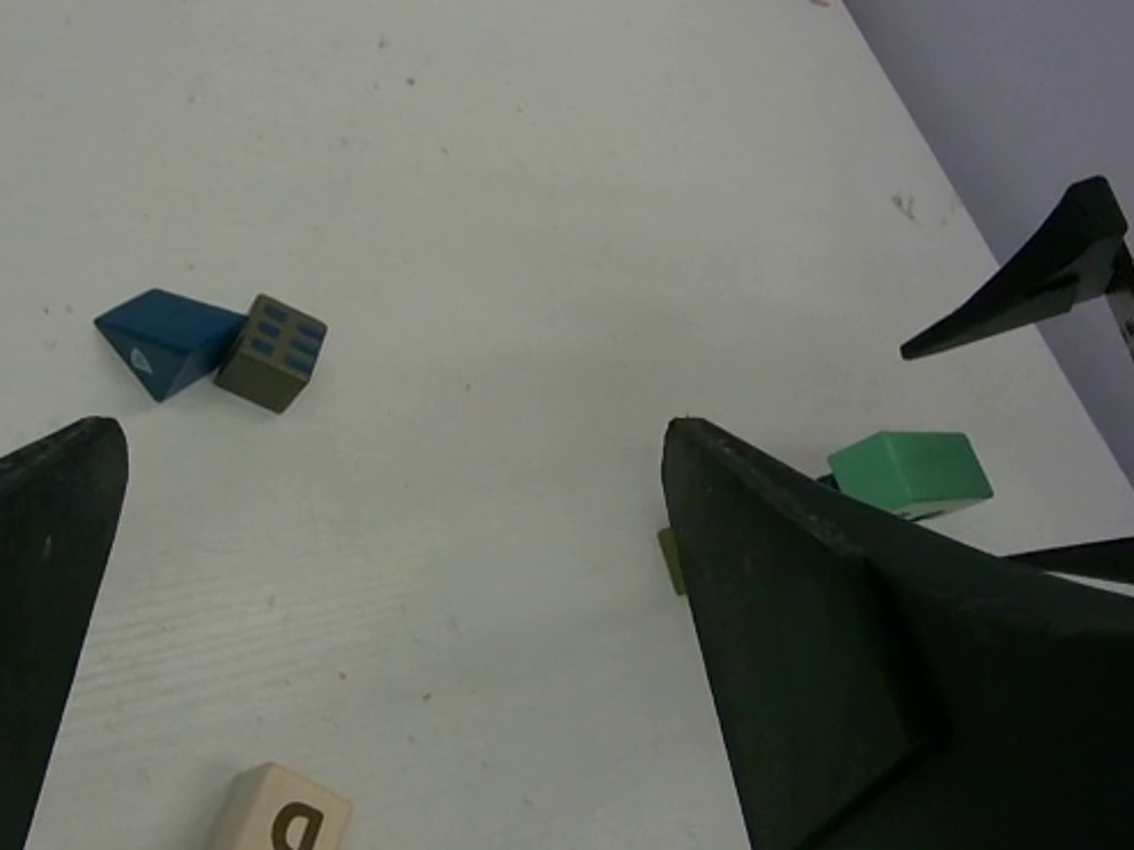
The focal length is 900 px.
### Width of the olive cube please. [millimeters]
29 mm

### I want to know how far the blue wedge is from the camera. [millimeters]
308 mm

### What's the spatial distance between the blue wedge at (x=164, y=343) and the olive cube at (x=276, y=352), in millimeters?
41 mm

